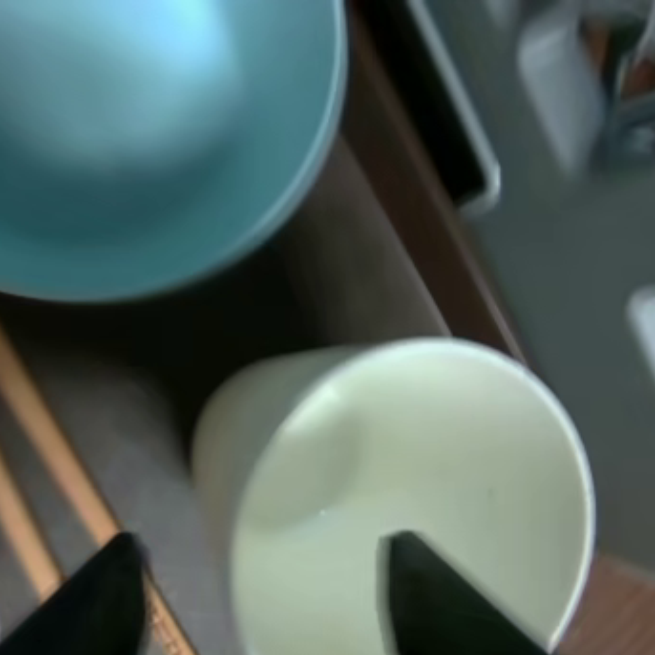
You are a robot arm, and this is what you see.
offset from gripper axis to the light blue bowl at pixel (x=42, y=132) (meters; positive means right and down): (-0.06, -0.05)
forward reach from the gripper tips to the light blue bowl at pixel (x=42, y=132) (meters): 0.11
